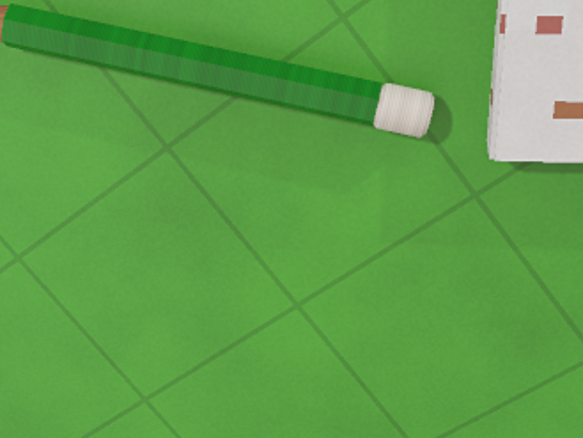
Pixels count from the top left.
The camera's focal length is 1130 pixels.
- How far is the pencil at pixel [199, 66] from where the picture was taken?
- 9.4 inches
- How far is the spot at [91, 126] from where the picture was taken?
- 10.1 inches
- How far is the spot at [403, 277] from where the picture was taken?
- 10.4 inches
- How far is the spot at [325, 2] from where the picture was taken?
- 9.5 inches
